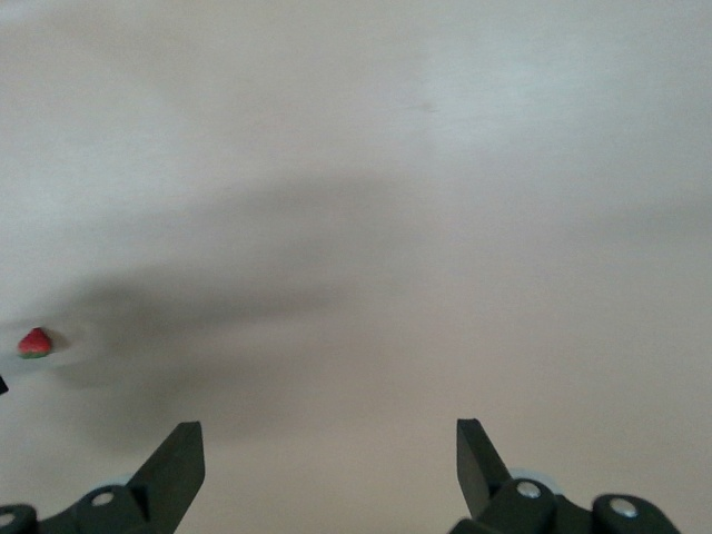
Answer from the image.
Depth reading at the berry at column 35, row 344 (centimeters)? Leave out the unit. 52.8
Of the point at column 21, row 290 and the point at column 670, row 110, is the latter farther from the camera? Return a boolean. false
Along the viewing direction, how far away is the point at column 394, row 210 (centimeters)? Leave out the unit. 47.1
distance from the point at column 337, row 270 to the berry at column 35, row 344 (centimeters)? Leave out the unit. 38.9
The point at column 337, row 270 is how far from the camera (centimeters)? Leave out the unit. 49.3
